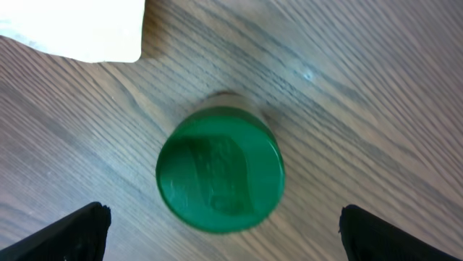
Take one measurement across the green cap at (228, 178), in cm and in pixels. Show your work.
Physical size ≈ 6.2 cm
Edge pixels: (177, 127), (266, 216)
Size in pixels = √((266 − 177)² + (216 − 127)²) = 126 px
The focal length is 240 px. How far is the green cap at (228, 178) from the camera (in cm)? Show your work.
Distance = focal length × physical size ÷ size in pixels = 240 × 6.2 ÷ 126 = 11.8 cm
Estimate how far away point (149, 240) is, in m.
0.230
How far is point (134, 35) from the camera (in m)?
0.143
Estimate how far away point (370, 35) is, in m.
0.176
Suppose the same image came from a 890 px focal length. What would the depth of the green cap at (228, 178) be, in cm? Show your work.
Distance = focal length × physical size ÷ size in pixels = 890 × 6.2 ÷ 126 = 43.8 cm
